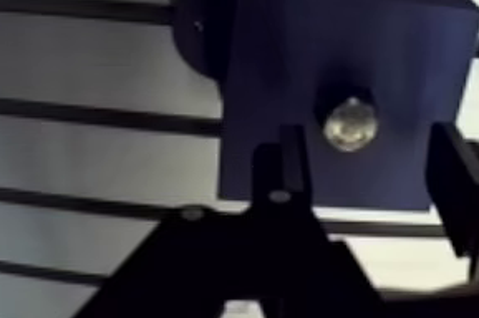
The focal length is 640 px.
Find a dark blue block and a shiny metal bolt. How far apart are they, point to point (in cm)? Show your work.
Dark blue block: pixel (355, 20), depth ≈ 18.1 cm
Shiny metal bolt: pixel (352, 121), depth ≈ 18.6 cm
Difference across the image ≈ 2.9 cm
Depth difference = 18.6 - 18.1 = 0.5 cm
Distance = sqrt(difference across the image^2 + depth difference^2) = sqrt(2.9^2 + 0.5^2) = 2.9 cm
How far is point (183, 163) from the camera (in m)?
0.285
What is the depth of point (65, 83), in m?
0.267
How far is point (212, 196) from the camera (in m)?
0.294
